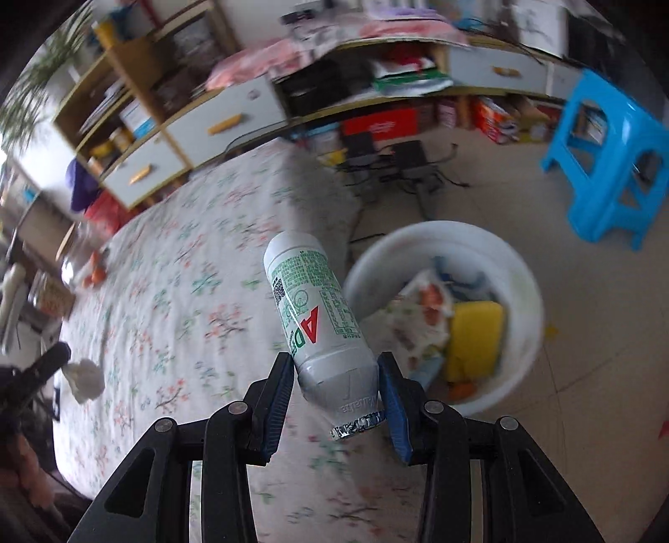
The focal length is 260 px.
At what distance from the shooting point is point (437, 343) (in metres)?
0.241

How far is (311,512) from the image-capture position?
141 millimetres

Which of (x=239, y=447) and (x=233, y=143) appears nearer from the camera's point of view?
(x=239, y=447)

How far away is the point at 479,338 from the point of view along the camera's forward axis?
0.782 ft

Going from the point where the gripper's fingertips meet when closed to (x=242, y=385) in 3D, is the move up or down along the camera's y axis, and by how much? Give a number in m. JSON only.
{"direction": "down", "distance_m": 0.044}

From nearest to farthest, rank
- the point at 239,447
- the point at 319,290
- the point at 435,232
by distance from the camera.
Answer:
the point at 239,447 < the point at 319,290 < the point at 435,232

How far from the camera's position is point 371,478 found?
15.5 cm

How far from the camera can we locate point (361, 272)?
0.818 feet

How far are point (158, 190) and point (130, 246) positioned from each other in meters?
0.645

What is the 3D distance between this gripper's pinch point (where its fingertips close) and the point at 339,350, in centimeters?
2.8

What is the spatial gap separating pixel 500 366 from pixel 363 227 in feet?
1.697

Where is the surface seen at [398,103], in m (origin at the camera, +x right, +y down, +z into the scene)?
(0.227, -0.693, 0.729)

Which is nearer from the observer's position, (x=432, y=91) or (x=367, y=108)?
(x=432, y=91)

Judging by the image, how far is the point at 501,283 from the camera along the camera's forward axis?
0.241m

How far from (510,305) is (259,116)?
80.4 cm

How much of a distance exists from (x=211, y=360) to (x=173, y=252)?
0.666ft

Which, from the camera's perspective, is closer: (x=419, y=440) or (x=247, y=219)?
(x=419, y=440)

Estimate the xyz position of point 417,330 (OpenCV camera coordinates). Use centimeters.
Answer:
(8.2, 3.7, 25.0)

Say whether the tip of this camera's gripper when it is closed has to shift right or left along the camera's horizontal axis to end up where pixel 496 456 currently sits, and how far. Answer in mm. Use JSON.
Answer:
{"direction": "right", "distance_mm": 48}

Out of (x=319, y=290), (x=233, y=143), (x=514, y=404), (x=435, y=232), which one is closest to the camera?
(x=319, y=290)

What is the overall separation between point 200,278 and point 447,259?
0.978 feet

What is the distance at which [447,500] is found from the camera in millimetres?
41

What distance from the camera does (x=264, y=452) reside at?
0.209 feet

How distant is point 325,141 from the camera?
78.8cm

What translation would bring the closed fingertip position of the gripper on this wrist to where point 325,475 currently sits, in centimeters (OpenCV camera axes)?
(-0.9, 9.7, 2.7)

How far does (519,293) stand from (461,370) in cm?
10.1

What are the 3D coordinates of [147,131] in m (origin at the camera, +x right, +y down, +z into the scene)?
(-0.665, -0.574, 0.585)
